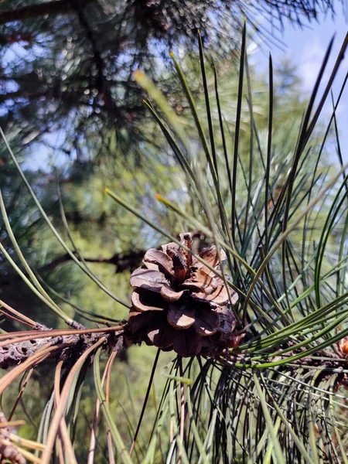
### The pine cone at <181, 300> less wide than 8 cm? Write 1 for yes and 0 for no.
1

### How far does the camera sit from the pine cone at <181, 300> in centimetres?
30.3 cm.

